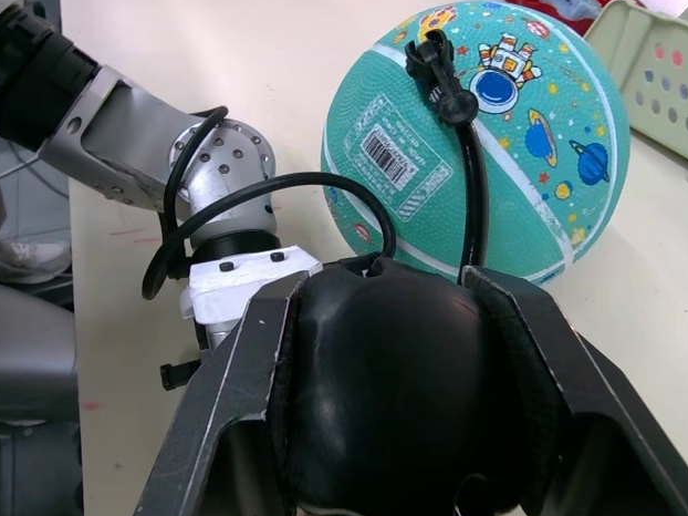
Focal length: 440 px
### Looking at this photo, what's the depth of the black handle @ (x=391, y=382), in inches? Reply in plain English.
Measured from the camera, the black handle @ (x=391, y=382) is 2.6 inches away.

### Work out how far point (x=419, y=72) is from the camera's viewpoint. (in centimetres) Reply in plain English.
The distance from the camera to point (x=419, y=72) is 18.5 centimetres.

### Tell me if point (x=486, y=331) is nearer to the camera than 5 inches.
Yes

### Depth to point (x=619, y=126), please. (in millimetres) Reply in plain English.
Point (x=619, y=126) has a depth from the camera of 217 millimetres.

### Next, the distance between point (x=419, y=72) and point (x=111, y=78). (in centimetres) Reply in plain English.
From point (x=419, y=72) to point (x=111, y=78) it is 15.7 centimetres.

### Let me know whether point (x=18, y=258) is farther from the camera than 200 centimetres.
No

